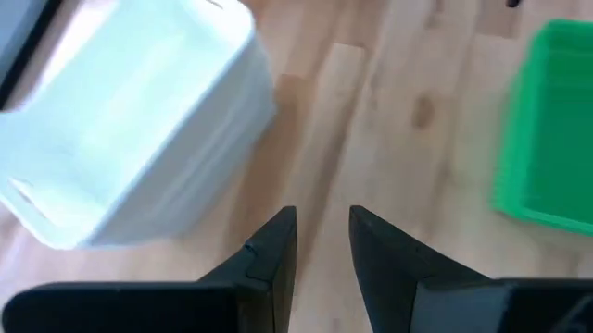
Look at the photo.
Centering the tool tip on the white baskets @ (120, 120) calls for a sideways translation of nineteen centimetres left.
The camera is separated from the white baskets @ (120, 120) by twenty-nine centimetres.
